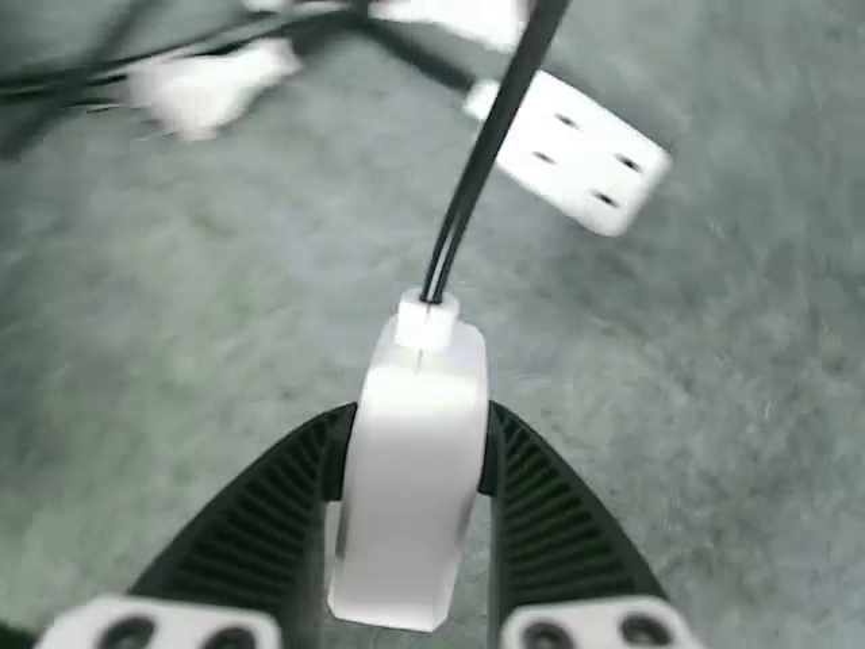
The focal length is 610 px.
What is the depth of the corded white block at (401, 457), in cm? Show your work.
Real size ~ 2.6 cm
Edge pixels: (347, 447), (482, 473)
Apparent size = sqrt((482 - 347)**2 + (473 - 447)**2) = 137 px
Distance from the camera = focal length * real size / apparent size = 610 * 2.6 / 137 = 11.6 cm
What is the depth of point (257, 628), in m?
0.071
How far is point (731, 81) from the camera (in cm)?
19.0
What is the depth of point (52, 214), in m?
0.196
